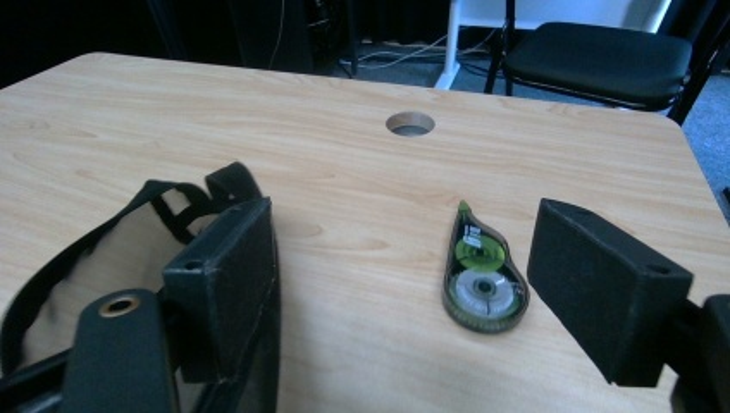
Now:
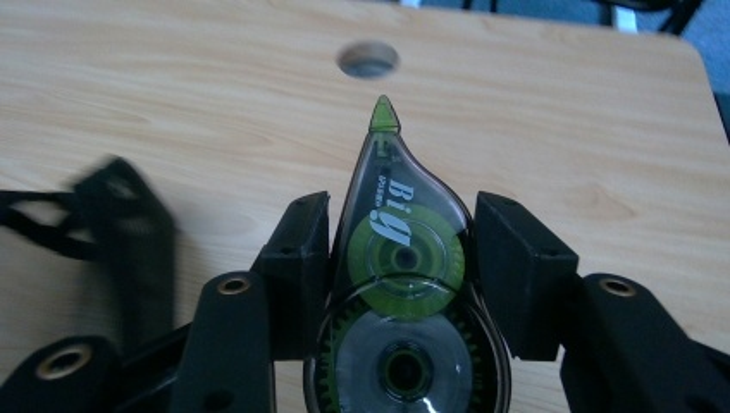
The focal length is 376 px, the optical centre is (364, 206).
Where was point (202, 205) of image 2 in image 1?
[281, 216]
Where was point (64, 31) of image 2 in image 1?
[175, 102]
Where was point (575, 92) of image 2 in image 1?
[579, 148]
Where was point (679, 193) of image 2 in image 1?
[671, 220]
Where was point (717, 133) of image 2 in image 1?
[698, 179]
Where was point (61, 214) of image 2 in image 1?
[185, 207]
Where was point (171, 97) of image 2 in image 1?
[256, 144]
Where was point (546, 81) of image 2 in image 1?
[554, 141]
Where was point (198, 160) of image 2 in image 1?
[278, 187]
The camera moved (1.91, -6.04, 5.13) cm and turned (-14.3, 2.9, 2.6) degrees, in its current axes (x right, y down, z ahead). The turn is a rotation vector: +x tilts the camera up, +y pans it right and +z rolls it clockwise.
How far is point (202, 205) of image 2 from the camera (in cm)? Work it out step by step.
Same point in image 1: (281, 216)
Lens distortion: small
With the camera's turn undone = (281, 216) rotated by (14.3, -2.9, -2.6) degrees = (257, 125)
Shift in y = 125 − 205 = -80 px
Pixels from centre = 125 − 206 = -81 px
Depth = (focal length × move down − pixels from centre × move ahead) ÷ shift = (376 × (-6.04) − (-81) × 5.13) ÷ (-80) = (-2271.04 − (-415.53)) ÷ (-80) = -1855.51 ÷ (-80) = 23.2 cm
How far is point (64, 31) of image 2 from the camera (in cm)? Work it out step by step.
Same point in image 1: (175, 102)
Lens distortion: small
With the camera's turn undone = (175, 102) rotated by (14.3, -2.9, -2.6) degrees = (120, -3)
Shift in x = 120 − 64 = 56 px
Pixels from centre = 120 − 364 = -244 px
Depth = (focal length × move right − pixels from centre × move ahead) ÷ shift = (376 × 1.91 − (-244) × 5.13) ÷ 56 = (718.16 − (-1251.72)) ÷ 56 = 1969.88 ÷ 56 = 35.2 cm
